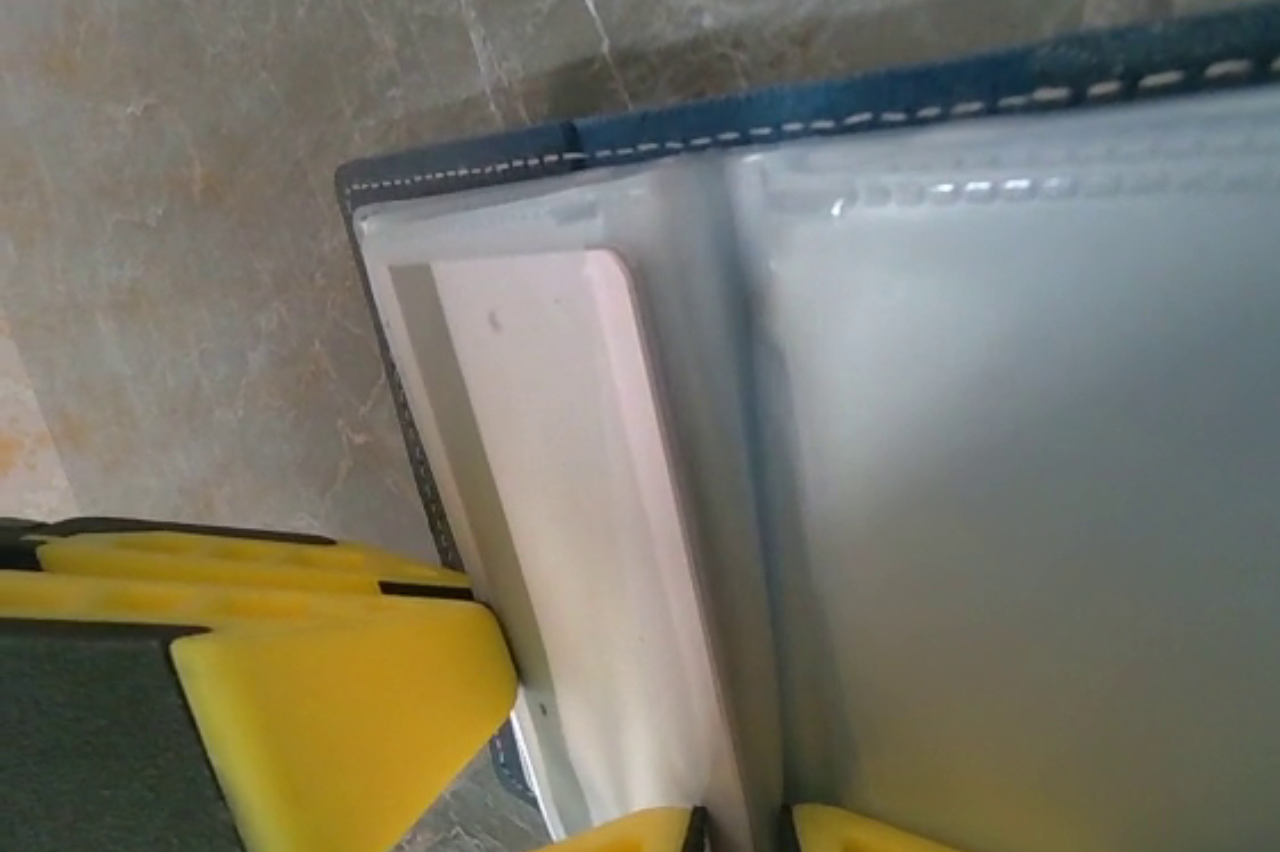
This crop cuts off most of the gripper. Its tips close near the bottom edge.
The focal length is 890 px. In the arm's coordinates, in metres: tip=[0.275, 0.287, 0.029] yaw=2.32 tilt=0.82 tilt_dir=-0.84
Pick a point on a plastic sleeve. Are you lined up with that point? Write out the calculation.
Plastic sleeve: pixel (661, 611)
Going straight down, the gripper lands at: (741, 844)
Offset right in the image ≈ -0.007 m
Offset up in the image ≈ 0.026 m
Image right, in the arm's axes = (cos(yaw), sin(yaw)) = (cos(2.32), sin(2.32)) = (-0.681, 0.732)
Image up, in the arm's axes = (-sin(yaw), cos(yaw)) = (-0.732, -0.681)
Move = offset right × image right + offset up × image up = -0.007 × (-0.681, 0.732) + 0.026 × (-0.732, -0.681) = (-0.014, -0.023) m
New position = tip + move = (0.275, 0.287) + (-0.014, -0.023) = (0.261, 0.264) m
Length of the move = √((-0.014)² + (-0.023)²) = 0.027 m
Lined up (within 0.02 m)? 0.027 ≥ 0.02, so no
